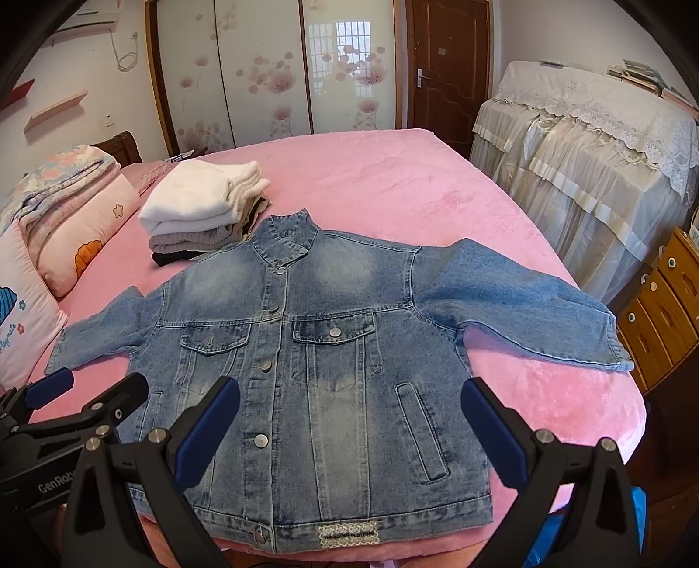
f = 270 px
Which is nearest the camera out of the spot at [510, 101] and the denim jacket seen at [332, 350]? denim jacket seen at [332, 350]
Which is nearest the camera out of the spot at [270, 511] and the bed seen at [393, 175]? spot at [270, 511]
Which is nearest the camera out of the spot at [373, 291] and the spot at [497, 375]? spot at [497, 375]
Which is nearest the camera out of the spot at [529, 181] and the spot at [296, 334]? spot at [296, 334]
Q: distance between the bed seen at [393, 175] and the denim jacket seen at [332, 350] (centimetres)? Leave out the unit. 65.6
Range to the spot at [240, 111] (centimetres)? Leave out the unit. 166.6
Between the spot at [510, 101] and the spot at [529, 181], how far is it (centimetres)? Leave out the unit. 67.9
